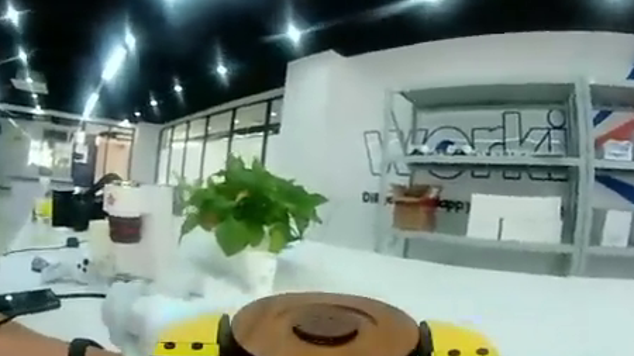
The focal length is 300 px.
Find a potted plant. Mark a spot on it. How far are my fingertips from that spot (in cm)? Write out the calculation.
Where the fingertips would meet: pixel (360, 300), depth ≈ 12.8 cm
Potted plant: pixel (257, 211), depth ≈ 67.3 cm
Ahead = object depth − fingertip depth = 67.3 − 12.8 = 54.5 cm
Right of the fingertips ≈ -19.2 cm
Down from the fingertips ≈ 2.1 cm
Distance = √(ahead² + right² + down²) = √(54.5² + (-19.2)² + 2.1²) = 57.8 cm
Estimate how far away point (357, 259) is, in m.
1.005
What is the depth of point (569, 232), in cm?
178.7
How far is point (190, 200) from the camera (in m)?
0.748
